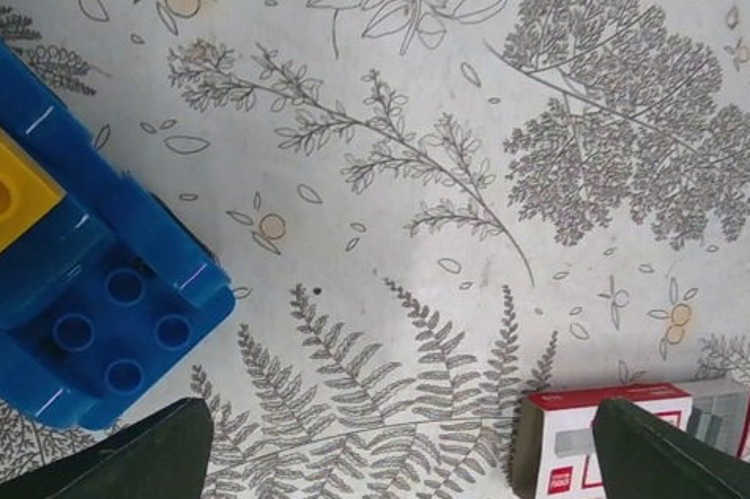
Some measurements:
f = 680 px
Q: Are my finger tips less than 0.04 metres off from the blue toy at (100, 296)?
Options: Yes | No
A: No
Q: Left or right of the gripper: the red-white box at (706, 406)?
Options: left | right
A: right
Q: By how much should the gripper move forward to bring its tips level with the red-white box?
Options: 0.062 metres | 0.044 metres
A: 0.062 metres
